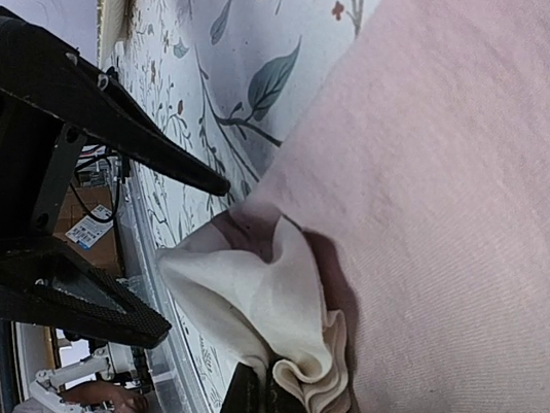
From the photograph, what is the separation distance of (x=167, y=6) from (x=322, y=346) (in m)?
0.21

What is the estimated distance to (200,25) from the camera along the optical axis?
13.7cm

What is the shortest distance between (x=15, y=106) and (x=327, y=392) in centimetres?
12.3

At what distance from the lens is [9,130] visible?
95 millimetres

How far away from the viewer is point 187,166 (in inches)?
3.59

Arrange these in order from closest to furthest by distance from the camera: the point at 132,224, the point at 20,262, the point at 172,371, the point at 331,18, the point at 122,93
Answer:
the point at 331,18 → the point at 20,262 → the point at 122,93 → the point at 172,371 → the point at 132,224

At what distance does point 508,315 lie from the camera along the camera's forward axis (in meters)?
0.04

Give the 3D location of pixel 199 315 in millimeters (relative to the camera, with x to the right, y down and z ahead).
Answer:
(-20, 30, 92)

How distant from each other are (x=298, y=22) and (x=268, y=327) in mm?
72

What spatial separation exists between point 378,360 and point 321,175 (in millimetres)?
40

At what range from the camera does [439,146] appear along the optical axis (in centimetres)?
5.1

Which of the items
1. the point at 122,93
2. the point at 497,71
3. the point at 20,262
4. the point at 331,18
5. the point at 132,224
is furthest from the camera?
the point at 132,224

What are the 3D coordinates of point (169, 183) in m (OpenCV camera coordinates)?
(-0.069, -0.015, 0.220)

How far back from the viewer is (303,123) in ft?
0.26

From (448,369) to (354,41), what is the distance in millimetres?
63

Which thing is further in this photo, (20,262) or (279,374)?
(20,262)

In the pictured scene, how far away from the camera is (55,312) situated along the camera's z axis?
3.32 inches

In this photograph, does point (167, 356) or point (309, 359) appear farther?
point (167, 356)

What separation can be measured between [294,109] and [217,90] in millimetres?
54

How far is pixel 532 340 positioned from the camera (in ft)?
0.13

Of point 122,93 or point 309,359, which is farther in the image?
point 122,93

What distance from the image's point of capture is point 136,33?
0.30 metres

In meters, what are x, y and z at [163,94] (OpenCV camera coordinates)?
(-0.070, -0.071, 0.207)
